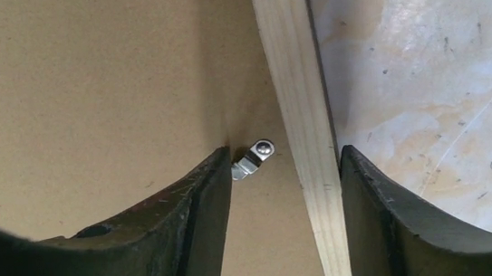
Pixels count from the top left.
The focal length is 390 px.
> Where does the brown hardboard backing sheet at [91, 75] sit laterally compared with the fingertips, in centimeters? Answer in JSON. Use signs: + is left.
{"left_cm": 7}
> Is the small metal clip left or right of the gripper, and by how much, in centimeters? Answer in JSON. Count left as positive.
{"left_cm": 1}
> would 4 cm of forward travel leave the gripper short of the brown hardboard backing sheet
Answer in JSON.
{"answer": false}
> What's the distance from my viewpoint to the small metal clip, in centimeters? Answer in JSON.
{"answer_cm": 16}
